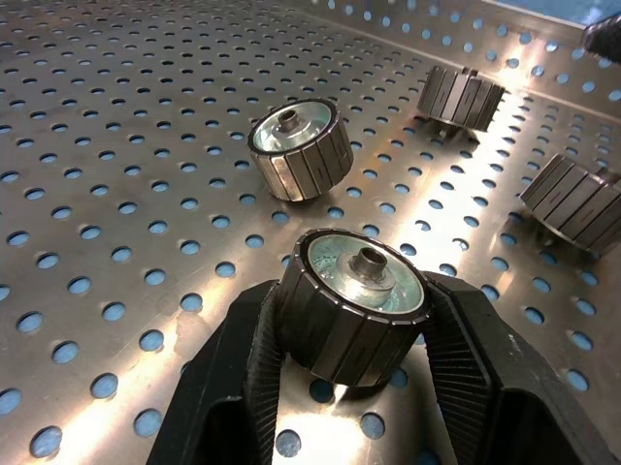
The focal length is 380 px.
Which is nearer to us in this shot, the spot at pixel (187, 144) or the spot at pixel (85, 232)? The spot at pixel (85, 232) is nearer the lens.
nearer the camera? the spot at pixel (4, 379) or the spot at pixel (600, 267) The spot at pixel (4, 379) is in front.
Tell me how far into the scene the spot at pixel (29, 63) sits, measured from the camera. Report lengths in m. About 0.205 meters.
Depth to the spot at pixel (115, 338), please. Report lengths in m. 0.106 meters from the camera.
